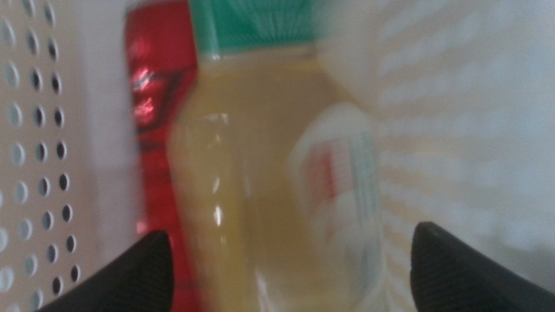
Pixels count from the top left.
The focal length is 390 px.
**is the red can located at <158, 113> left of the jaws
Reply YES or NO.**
YES

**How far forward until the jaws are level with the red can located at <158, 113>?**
I'd say 0.097 m.

